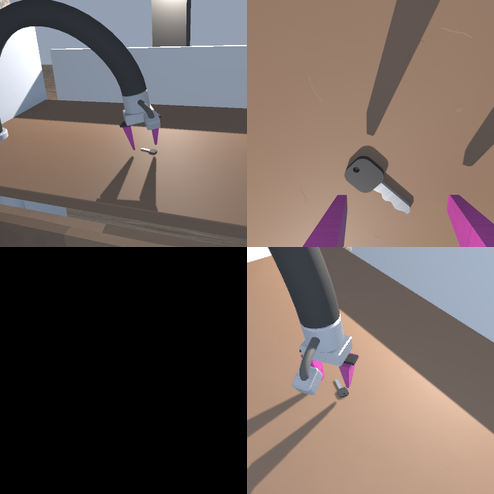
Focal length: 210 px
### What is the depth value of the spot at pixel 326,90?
11.5 centimetres.

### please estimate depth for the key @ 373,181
12.8 centimetres.

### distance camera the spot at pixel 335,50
10.8 centimetres.

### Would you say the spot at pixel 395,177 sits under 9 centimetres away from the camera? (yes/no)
No.

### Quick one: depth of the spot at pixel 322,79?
11.3 centimetres.

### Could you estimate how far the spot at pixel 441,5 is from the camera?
9.5 centimetres.

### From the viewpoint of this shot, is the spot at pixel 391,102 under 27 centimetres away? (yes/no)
Yes.

